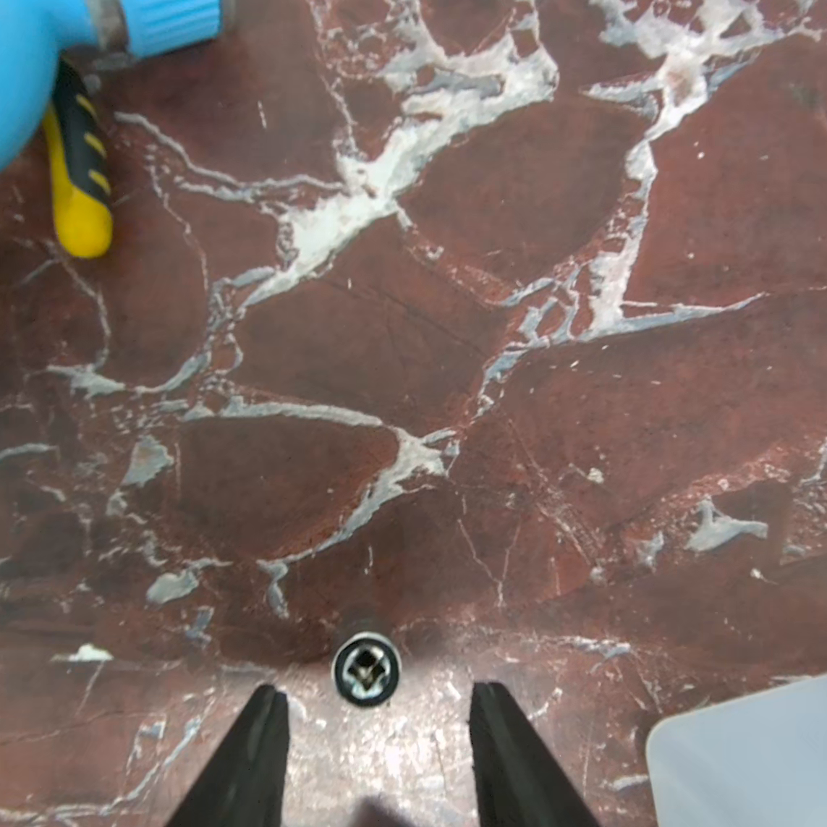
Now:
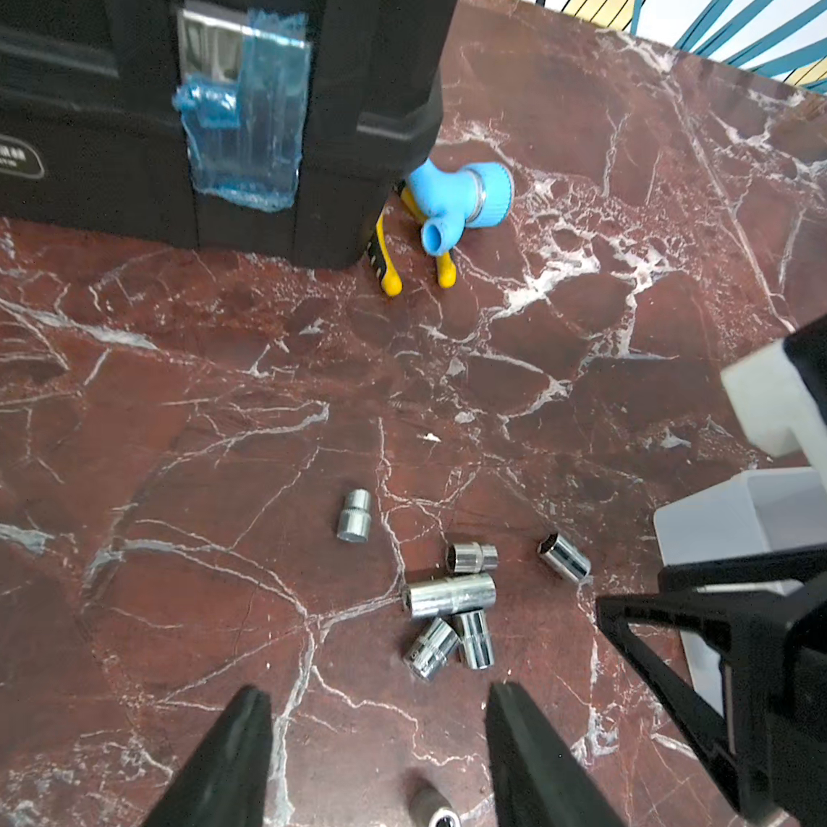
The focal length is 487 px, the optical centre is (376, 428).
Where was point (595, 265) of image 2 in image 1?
[543, 80]
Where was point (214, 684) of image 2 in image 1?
out of view
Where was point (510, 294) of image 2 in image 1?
[297, 221]
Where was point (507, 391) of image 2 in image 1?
[285, 495]
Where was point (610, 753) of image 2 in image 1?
out of view
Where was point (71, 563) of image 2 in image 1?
out of view
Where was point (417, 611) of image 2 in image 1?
out of view
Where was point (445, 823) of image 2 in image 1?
out of view
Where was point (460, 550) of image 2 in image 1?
out of view
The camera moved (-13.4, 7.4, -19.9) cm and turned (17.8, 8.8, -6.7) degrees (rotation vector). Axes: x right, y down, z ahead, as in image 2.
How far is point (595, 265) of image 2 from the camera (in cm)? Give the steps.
In image 1: (543, 80)
Lens distortion: small, but non-square pixels can throw off triangulation
Estimated depth ≈ 37.1 cm
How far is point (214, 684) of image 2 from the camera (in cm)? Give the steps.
In image 1: out of view, so can't triangulate
Estimated depth ≈ 22.5 cm
